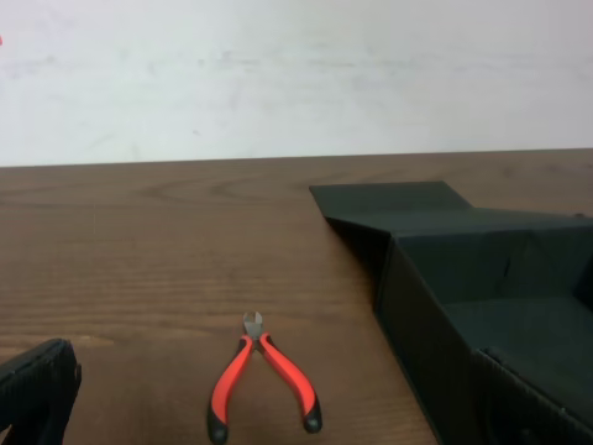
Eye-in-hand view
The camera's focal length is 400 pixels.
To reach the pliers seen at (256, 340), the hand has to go left.
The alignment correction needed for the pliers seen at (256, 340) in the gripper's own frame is 0.5 in to the left and 5.8 in down.
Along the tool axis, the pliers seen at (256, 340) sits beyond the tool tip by 6.7 in.
